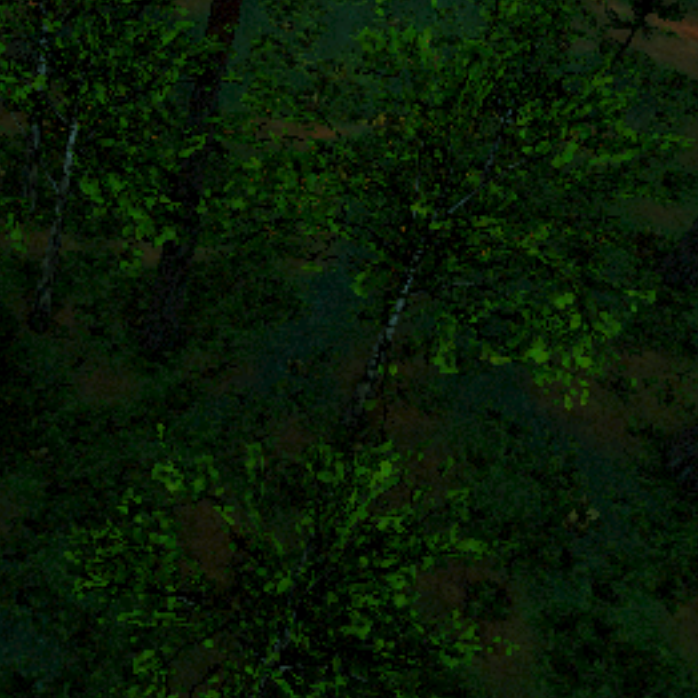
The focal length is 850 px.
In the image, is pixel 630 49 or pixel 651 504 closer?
pixel 651 504

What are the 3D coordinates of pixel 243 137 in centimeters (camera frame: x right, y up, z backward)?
(-187, 359, -1434)

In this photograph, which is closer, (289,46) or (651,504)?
(651,504)

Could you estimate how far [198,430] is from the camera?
15.4 meters

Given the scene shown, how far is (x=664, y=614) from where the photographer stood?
14.6 metres

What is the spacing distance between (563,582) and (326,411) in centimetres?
503

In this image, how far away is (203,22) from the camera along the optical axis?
82.4 feet

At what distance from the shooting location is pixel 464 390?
57.6 feet

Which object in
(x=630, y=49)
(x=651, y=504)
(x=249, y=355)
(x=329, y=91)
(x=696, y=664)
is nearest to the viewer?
(x=696, y=664)

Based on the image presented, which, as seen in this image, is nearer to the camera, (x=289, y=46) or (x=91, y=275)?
(x=91, y=275)

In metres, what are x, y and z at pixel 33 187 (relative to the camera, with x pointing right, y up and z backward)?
(-7.16, 3.63, -18.22)

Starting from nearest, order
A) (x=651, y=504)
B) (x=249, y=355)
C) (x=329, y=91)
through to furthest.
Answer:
(x=651, y=504), (x=249, y=355), (x=329, y=91)

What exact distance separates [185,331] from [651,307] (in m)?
10.0

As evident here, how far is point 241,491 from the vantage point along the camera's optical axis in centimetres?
1447

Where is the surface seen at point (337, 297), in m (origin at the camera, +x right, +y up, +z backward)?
(-0.42, 1.15, -19.25)

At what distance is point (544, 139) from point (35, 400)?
935cm

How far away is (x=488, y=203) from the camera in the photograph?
15573 millimetres

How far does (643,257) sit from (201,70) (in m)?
12.1

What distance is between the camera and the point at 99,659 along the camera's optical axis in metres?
11.3

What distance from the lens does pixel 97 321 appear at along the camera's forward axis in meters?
16.9

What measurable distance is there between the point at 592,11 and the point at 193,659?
86.5 feet

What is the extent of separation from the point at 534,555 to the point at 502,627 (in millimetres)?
1539

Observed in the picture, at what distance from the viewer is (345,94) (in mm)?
26459
